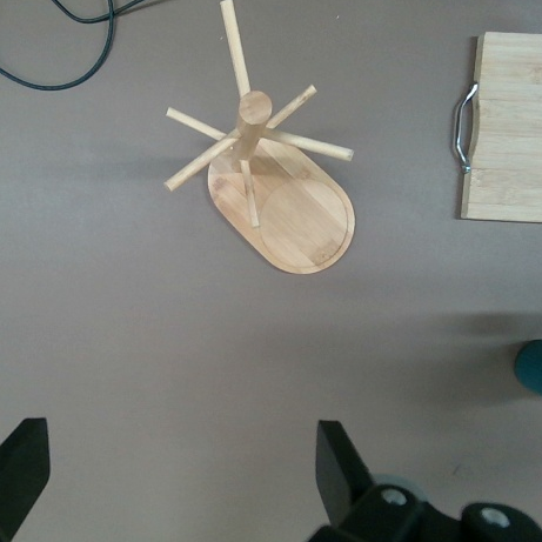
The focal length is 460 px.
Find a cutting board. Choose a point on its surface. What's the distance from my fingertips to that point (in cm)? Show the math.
Where the fingertips would meet: at (182, 446), depth ≈ 16.4 cm
Cutting board: at (514, 183), depth ≈ 60.1 cm
Forward = object depth - fingertip depth = 60.1 - 16.4 = 43.7 cm
Right of the fingertips ≈ 41.5 cm
Down from the fingertips ≈ -18.3 cm
Total distance = sqrt(forward^2 + right^2 + down^2) = sqrt(43.7^2 + 41.5^2 + (-18.3)^2) = 63.0 cm
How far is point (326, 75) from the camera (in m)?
0.608
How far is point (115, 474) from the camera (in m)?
0.662
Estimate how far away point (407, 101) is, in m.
0.610
